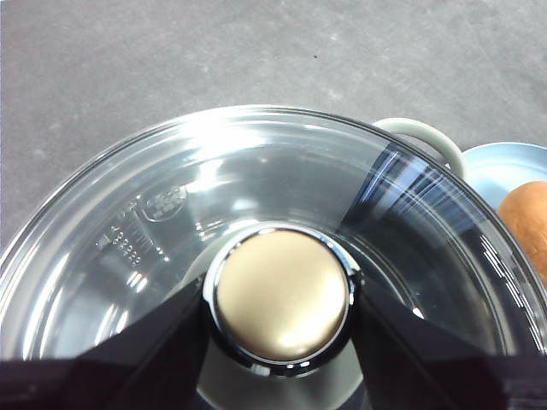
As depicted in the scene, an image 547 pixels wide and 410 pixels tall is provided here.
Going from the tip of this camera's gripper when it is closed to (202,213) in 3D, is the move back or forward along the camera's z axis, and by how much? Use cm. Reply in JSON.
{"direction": "forward", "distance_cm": 9.0}

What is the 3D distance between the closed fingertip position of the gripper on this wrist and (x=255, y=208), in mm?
101

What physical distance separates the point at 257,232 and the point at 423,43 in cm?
44.0

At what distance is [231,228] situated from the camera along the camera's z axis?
0.227m

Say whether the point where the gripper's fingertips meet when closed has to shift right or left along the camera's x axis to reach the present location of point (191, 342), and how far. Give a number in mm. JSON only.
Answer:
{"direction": "left", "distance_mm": 23}

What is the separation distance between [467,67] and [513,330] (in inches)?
14.10

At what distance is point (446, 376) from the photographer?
0.067m

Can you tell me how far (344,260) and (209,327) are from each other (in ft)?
0.141

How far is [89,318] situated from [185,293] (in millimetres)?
105

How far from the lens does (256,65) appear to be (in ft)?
1.417

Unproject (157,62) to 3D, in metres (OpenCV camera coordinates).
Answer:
(-0.134, -0.156, 0.426)

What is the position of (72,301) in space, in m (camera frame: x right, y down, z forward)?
(-0.097, 0.045, 0.183)

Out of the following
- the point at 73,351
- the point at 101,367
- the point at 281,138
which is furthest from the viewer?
the point at 281,138

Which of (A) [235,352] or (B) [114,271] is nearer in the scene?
(A) [235,352]

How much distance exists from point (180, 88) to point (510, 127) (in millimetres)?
347

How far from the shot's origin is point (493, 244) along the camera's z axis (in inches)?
7.49

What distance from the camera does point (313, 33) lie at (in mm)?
462

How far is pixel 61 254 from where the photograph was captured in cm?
18.1

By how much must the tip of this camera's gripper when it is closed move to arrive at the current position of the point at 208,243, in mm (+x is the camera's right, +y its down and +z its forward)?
(-41, -5, 91)

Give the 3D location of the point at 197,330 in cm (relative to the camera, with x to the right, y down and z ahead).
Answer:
(-2.2, 3.4, 10.6)

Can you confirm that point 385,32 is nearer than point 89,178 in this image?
No

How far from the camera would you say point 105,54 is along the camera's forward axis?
42.8 centimetres

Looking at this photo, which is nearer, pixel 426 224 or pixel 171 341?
pixel 171 341

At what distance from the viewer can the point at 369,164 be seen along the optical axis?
8.47 inches

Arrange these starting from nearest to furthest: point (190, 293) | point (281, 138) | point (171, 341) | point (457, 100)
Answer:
point (171, 341) < point (190, 293) < point (281, 138) < point (457, 100)

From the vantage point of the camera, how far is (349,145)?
21.7 centimetres

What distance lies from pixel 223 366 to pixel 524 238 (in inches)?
10.99
